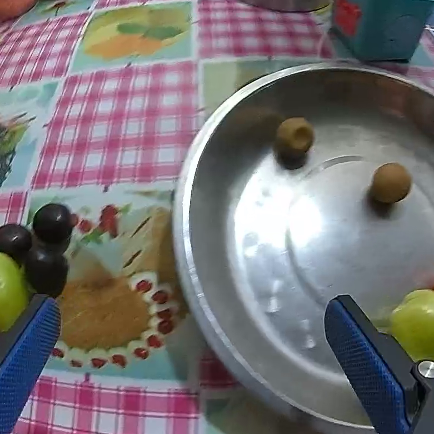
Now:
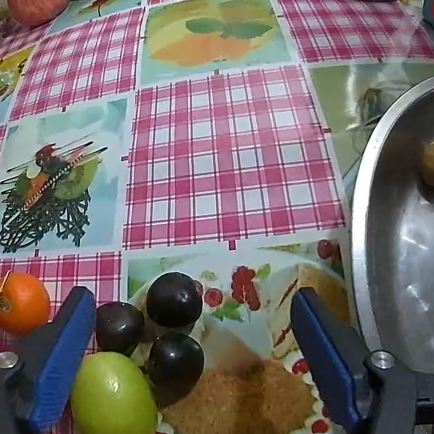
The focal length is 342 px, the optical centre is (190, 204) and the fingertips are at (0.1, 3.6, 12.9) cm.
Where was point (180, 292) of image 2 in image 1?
[56, 214]
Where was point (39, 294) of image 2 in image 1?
out of view
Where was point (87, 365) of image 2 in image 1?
out of view
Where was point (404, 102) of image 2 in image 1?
[261, 83]
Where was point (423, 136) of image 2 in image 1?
[285, 114]
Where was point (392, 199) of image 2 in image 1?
[241, 162]
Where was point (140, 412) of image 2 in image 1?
[10, 299]
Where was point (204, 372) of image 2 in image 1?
[68, 282]
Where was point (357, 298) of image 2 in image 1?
[177, 236]
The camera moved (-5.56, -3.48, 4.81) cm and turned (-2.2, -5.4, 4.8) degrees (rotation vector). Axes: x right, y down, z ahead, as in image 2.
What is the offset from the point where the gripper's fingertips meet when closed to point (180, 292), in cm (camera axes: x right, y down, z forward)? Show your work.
Match in image 1: (56, 214)
Lens distortion: too large to triangulate
Depth by eye ≈ 14.8 cm
Right of the camera = (x − centre x) × depth / focal length = (180 − 190) × 14.8 / 342 = -0.4 cm
Down from the camera = (y − centre y) × depth / focal length = (292 − 204) × 14.8 / 342 = 3.8 cm
From the fingertips = (right, down, depth) − fingertips = (-0.4, 3.8, 14.8) − (0.1, 3.6, 12.9) = (-0.5, 0.2, 1.9) cm
Between the fingers? no
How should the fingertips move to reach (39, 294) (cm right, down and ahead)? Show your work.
Match in image 1: out of view, so can't triangulate
Depth by eye ≈ 16.4 cm
Right of the camera ≈ -8.0 cm
Down from the camera ≈ 4.8 cm
From the fingertips = (right, down, depth) − fingertips = (-8.0, 4.8, 16.4) − (0.1, 3.6, 12.9) = (-8.1, 1.2, 3.5) cm
Between the fingers? no
